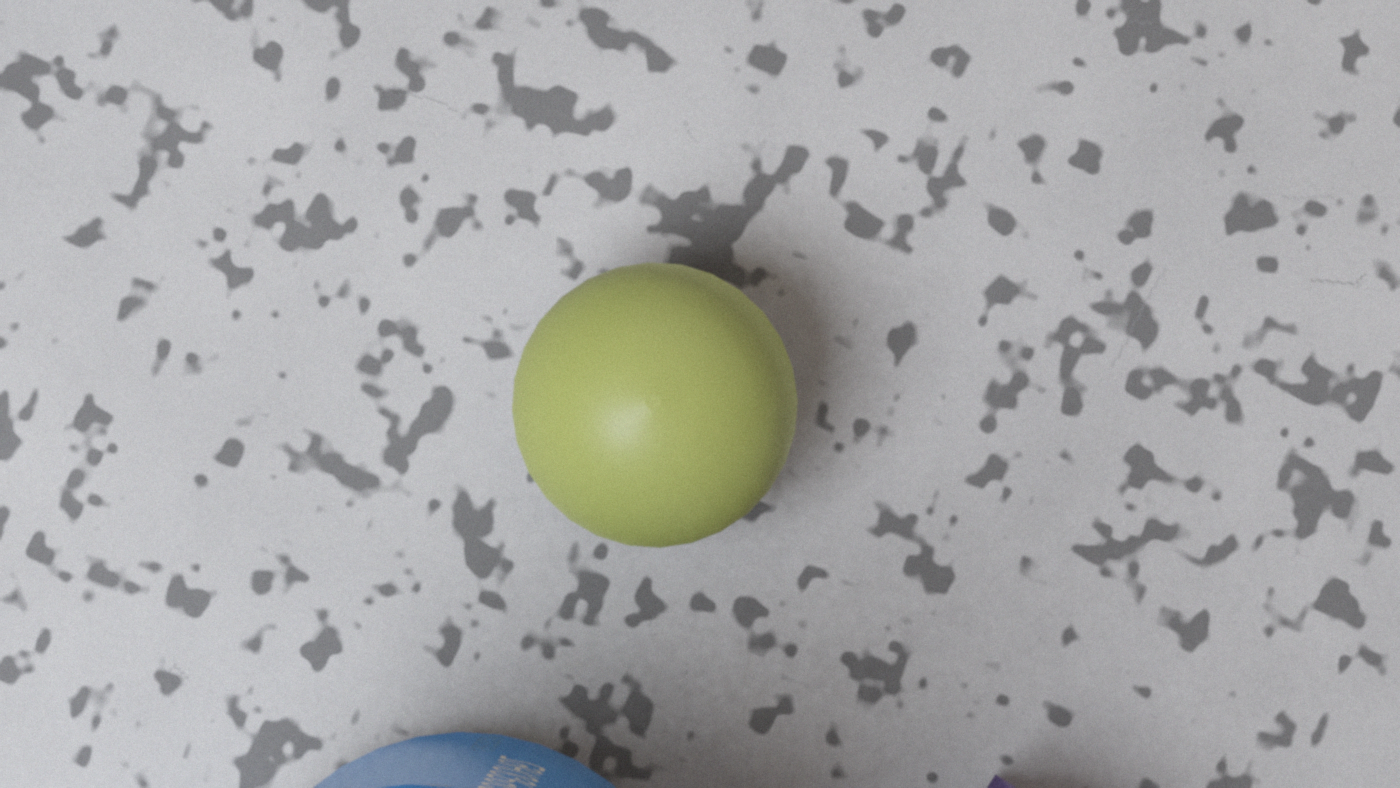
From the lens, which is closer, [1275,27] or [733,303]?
[733,303]

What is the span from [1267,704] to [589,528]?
0.359 feet

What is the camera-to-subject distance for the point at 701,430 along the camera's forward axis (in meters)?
0.472

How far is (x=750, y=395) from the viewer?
47.5cm

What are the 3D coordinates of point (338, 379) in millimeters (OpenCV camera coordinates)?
(-55, -2, 512)

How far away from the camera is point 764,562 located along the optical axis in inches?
20.14

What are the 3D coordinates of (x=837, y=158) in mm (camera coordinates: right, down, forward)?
(21, -36, 513)

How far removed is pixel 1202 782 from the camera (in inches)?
20.10

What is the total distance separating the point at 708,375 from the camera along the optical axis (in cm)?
47.2

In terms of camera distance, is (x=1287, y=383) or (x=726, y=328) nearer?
(x=726, y=328)

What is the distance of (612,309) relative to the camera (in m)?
0.476

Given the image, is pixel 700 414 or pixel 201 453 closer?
pixel 700 414

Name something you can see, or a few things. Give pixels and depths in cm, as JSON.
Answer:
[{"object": "ball", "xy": [654, 405], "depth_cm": 47.0}]

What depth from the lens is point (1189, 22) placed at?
51.4 centimetres

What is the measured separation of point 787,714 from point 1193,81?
0.379 ft

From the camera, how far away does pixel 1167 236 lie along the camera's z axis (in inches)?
20.19

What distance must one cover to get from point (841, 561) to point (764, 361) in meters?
0.046

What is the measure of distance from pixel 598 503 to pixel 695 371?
0.079 feet
